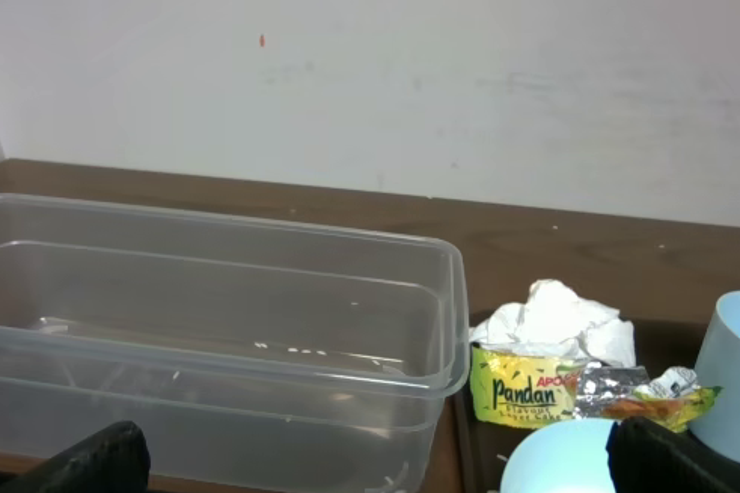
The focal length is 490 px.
What is the real-world size of the tissue near (565, 326) at its longest? Roughly is fine. Tell me briefly.
Roughly 4 in.

